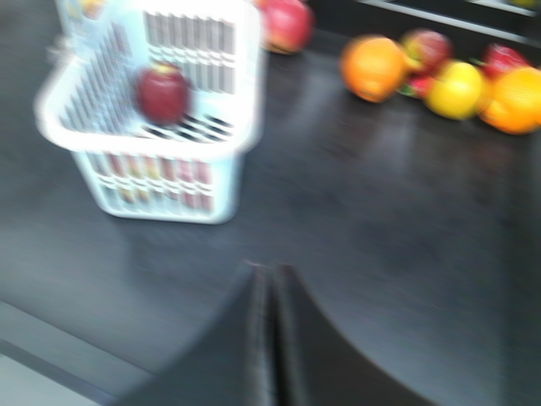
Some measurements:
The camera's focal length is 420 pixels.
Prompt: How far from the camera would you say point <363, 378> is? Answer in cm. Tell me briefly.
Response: Around 6.5 centimetres.

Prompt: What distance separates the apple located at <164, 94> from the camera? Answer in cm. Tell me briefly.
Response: Somewhere near 53.0 centimetres.

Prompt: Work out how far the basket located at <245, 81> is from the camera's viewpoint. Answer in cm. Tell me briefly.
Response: The depth is 43.9 centimetres.

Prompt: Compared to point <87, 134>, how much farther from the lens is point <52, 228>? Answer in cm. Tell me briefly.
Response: Point <52, 228> sits 11.2 centimetres further back.

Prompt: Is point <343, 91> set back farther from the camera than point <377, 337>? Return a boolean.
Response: True

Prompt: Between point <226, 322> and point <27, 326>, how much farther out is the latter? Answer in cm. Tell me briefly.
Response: 31.1 centimetres.

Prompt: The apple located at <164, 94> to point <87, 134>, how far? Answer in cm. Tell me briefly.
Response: They're about 18.8 centimetres apart.

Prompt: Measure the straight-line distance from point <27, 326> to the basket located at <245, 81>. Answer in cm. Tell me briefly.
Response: Around 31.8 centimetres.

